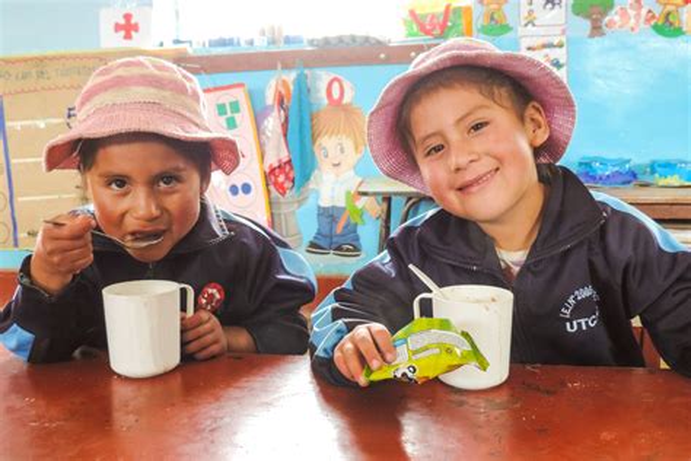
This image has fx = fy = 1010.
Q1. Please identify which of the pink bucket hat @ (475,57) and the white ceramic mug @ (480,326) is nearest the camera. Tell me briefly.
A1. That would be the white ceramic mug.

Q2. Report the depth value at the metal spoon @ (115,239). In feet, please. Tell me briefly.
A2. Approximately 4.5 ft.

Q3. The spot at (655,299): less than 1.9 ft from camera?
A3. no

